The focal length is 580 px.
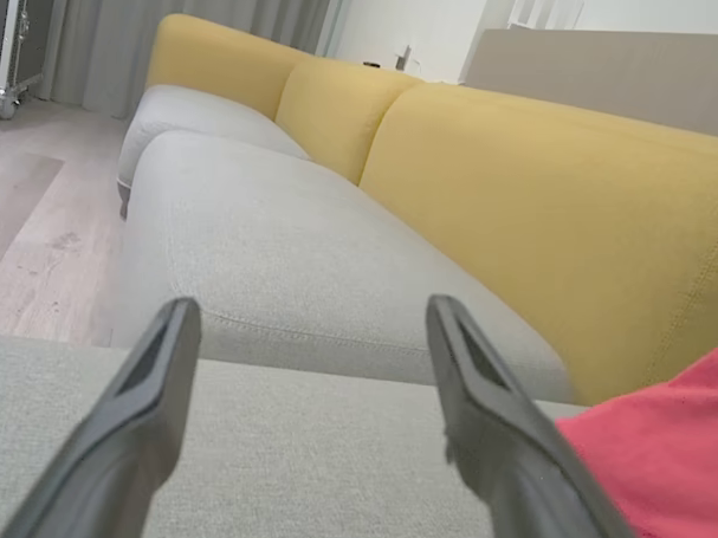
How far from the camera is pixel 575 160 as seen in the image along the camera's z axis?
95.4 cm

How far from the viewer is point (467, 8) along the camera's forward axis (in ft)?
6.46

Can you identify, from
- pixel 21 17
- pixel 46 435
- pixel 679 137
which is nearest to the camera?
pixel 46 435

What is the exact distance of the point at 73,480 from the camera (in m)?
0.07

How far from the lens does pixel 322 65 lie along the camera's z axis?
2310 mm

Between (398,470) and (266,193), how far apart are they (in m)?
0.72

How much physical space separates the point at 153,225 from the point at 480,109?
76.2cm

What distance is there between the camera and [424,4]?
2291mm

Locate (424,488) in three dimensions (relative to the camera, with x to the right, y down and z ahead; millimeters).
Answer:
(36, 126, 335)

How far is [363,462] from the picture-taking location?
341 millimetres

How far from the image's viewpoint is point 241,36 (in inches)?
104.74

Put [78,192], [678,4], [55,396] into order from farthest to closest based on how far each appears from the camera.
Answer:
[78,192] > [678,4] > [55,396]

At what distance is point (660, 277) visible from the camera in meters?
0.77

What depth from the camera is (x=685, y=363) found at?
0.76 m

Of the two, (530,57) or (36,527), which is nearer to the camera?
(36,527)

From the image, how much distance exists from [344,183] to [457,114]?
0.31 meters

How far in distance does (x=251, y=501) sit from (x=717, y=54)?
1.21m

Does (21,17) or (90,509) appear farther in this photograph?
(21,17)

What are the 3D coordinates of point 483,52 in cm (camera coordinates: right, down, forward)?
(39.0, -69.1, 187.6)

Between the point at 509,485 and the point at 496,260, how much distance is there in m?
1.01

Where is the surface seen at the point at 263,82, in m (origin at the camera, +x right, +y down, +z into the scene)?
(-0.452, -0.877, 2.677)

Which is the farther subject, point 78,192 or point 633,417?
point 78,192

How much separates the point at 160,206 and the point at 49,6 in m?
2.49
